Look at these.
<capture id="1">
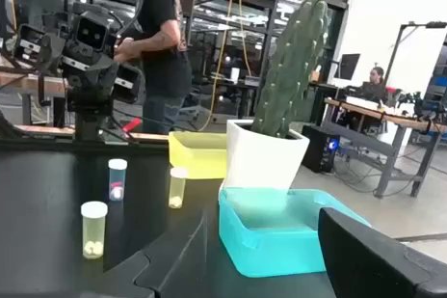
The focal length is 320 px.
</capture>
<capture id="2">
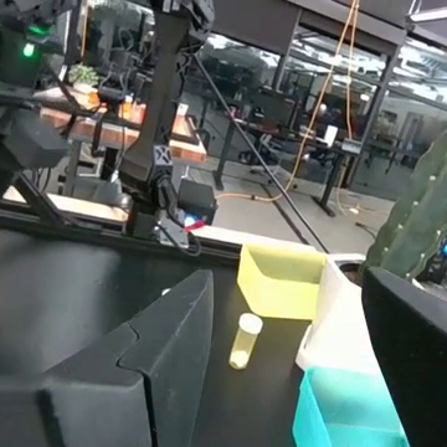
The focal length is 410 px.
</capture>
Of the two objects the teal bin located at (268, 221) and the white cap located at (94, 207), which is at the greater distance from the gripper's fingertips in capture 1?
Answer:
the teal bin
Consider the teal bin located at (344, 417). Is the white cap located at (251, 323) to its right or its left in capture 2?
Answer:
left
